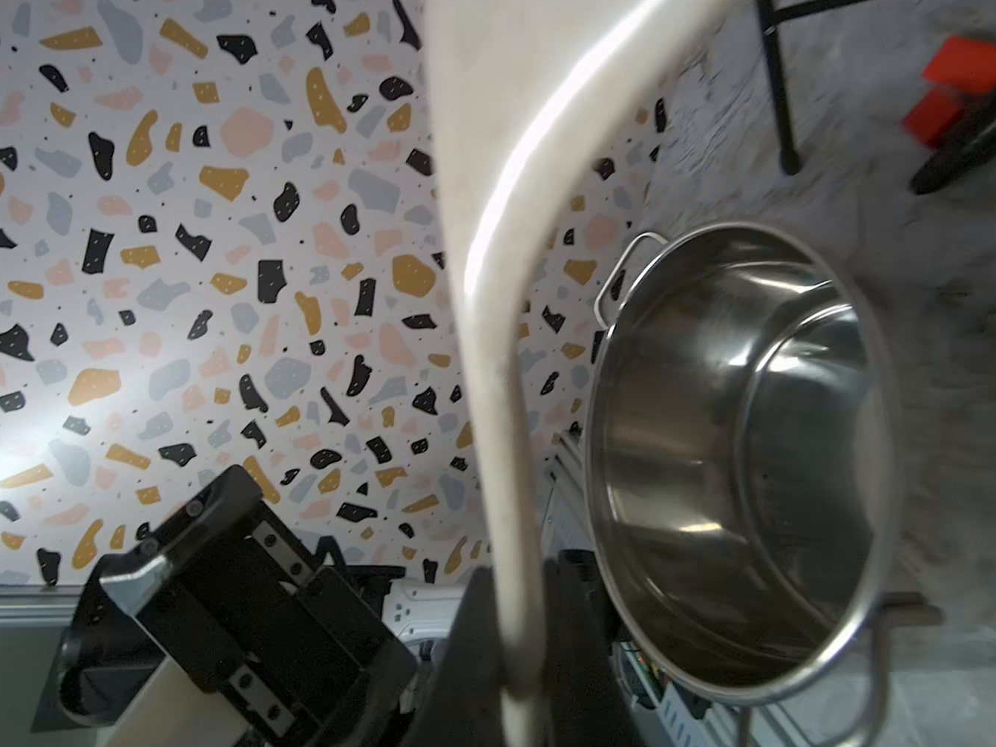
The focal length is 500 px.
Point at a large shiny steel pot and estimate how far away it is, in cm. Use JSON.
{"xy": [836, 481], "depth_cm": 39.5}
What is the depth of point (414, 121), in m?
0.676
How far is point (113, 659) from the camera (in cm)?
26.0
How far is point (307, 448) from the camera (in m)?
0.729
